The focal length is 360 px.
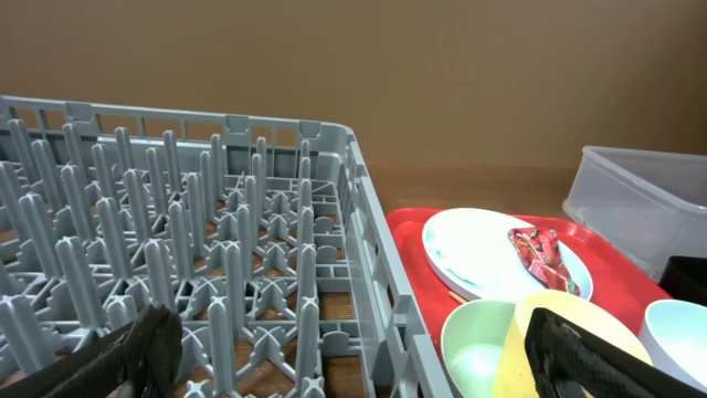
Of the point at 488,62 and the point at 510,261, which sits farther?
the point at 488,62

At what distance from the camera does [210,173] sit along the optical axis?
39.3 centimetres

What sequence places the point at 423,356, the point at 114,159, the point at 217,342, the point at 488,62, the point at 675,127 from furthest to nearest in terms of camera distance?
the point at 675,127 → the point at 488,62 → the point at 114,159 → the point at 217,342 → the point at 423,356

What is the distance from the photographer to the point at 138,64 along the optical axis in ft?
1.662

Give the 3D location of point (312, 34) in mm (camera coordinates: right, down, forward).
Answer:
(-63, -247, 533)

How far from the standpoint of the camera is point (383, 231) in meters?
0.269

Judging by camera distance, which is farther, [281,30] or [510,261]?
[281,30]

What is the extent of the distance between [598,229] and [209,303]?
51.5cm

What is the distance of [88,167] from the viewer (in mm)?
456

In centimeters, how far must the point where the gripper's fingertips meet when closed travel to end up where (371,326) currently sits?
17.5

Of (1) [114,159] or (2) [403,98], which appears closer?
(1) [114,159]

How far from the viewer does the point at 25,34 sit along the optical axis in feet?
1.501

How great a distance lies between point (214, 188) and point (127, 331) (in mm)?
370

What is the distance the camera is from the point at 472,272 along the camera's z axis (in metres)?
0.390

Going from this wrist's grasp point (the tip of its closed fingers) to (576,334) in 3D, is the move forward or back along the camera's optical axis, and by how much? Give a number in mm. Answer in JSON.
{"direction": "back", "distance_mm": 20}

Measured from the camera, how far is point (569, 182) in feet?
2.218

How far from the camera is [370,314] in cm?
26.6

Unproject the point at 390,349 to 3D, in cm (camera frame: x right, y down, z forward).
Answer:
(2.3, 9.4, 22.4)

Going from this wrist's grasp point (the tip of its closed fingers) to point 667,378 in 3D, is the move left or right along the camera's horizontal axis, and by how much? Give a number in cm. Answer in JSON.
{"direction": "right", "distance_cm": 5.4}

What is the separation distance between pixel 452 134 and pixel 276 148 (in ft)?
1.109

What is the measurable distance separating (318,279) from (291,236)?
0.086 meters

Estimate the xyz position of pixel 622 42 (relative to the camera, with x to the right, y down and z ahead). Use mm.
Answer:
(476, -280, 630)

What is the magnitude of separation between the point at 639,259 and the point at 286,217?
442 millimetres

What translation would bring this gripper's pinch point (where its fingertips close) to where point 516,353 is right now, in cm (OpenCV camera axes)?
(10.3, 6.2, 12.8)

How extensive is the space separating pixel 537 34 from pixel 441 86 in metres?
0.180

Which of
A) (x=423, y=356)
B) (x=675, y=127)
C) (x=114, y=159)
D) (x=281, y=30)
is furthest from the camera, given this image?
(x=675, y=127)

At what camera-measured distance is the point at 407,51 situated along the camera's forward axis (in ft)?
1.872
